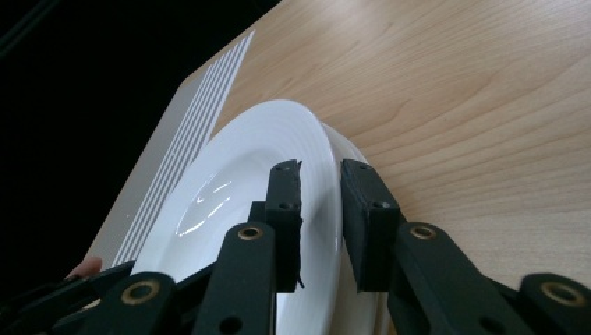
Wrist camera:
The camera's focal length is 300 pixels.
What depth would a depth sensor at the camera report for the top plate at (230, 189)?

22.2 cm

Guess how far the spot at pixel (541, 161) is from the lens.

12.7 cm

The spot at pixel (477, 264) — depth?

12.4 cm

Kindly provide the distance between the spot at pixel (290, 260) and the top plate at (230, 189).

15.1 cm

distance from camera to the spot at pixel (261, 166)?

19.9 cm

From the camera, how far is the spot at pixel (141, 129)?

127.5 cm

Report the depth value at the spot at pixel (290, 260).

7.8 cm

